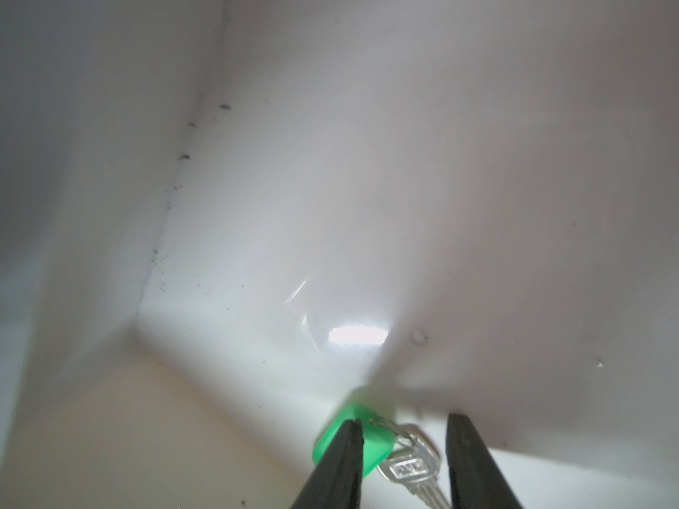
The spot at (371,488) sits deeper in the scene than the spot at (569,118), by 5.1 cm.
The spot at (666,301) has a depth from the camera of 5.8 cm.
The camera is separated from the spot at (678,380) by 6.0 cm.
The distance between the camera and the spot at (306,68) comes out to 7.3 cm.
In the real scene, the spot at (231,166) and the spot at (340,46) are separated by 4.2 cm, point to point.
